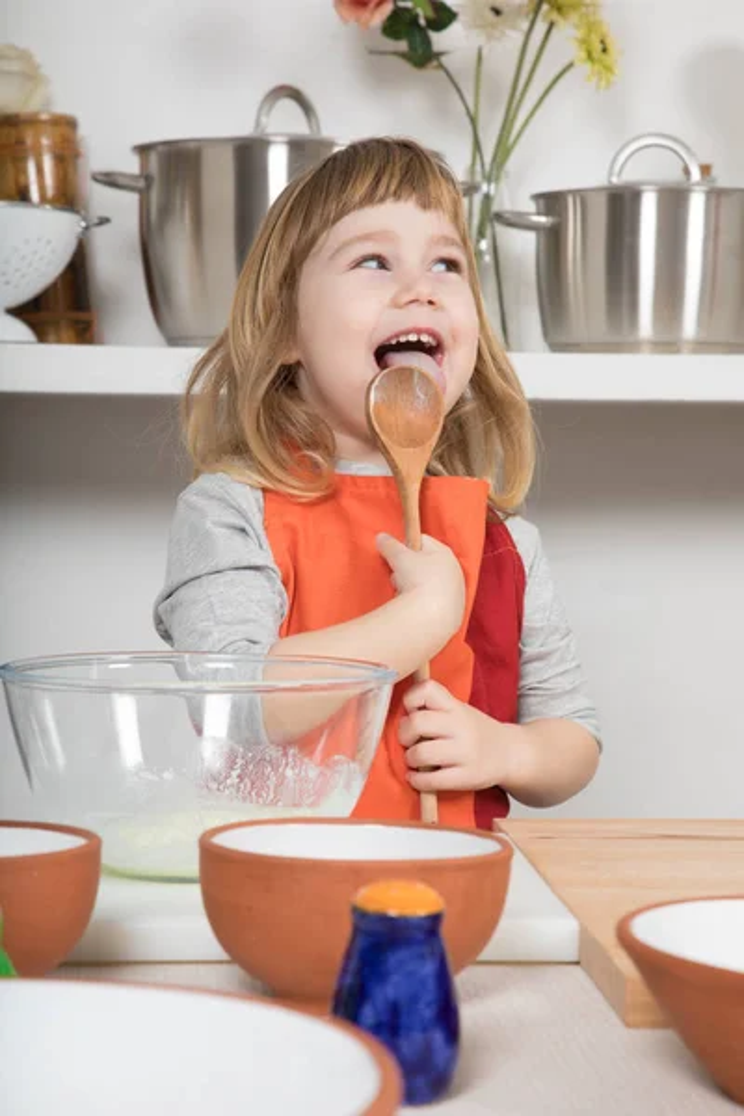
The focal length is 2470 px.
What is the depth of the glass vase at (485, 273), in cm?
221.4
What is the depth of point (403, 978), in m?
0.822
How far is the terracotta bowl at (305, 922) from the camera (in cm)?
98.4
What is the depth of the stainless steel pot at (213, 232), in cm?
206.4
